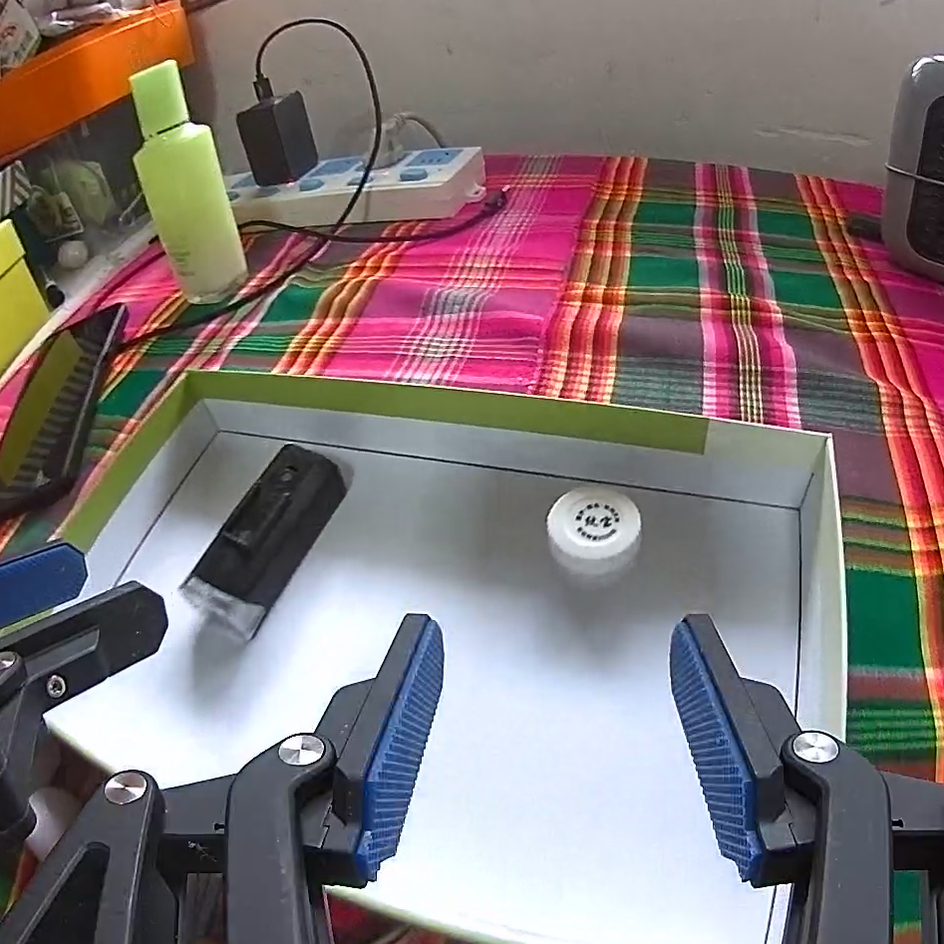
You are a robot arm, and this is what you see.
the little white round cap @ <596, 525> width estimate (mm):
26
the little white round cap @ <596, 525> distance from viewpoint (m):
0.17
